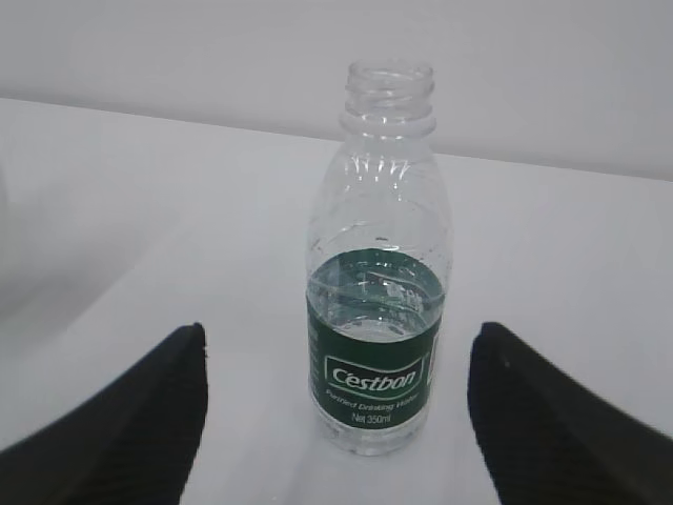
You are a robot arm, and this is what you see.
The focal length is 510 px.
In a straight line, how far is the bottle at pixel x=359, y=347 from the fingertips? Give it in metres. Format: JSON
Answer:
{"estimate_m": 0.08}
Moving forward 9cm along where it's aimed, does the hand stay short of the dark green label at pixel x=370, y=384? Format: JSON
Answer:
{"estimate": false}
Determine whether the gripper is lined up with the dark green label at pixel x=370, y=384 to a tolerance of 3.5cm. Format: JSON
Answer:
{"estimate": false}
